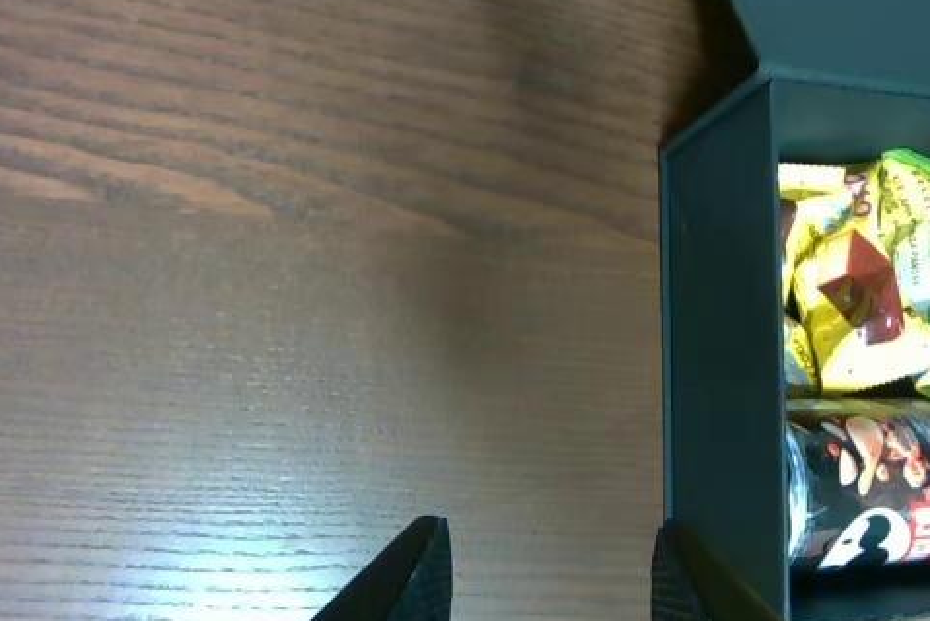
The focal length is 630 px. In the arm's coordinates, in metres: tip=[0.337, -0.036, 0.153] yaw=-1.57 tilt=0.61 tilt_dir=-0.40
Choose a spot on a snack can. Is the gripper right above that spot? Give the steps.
Snack can: pixel (907, 493)
Going straight down, the gripper lands at: (439, 449)
Offset right in the image ≈ 0.155 m
Offset up in the image ≈ -0.011 m
Image right, in the arm's axes = (cos(yaw), sin(yaw)) = (cos(-1.57), sin(-1.57)) = (0.001, -1.000)
Image up, in the arm's axes = (-sin(yaw), cos(yaw)) = (1.000, 0.001)
Move = offset right × image right + offset up × image up = 0.155 × (0.001, -1.000) + (-0.011) × (1.000, 0.001) = (-0.011, -0.155) m
Goal = tip + move = (0.337, -0.036) + (-0.011, -0.155) = (0.326, -0.191) m
Distance to move = √((-0.011)² + (-0.155)²) = 0.155 m
Lined up (within 0.02 m)? 0.155 ≥ 0.02, so no
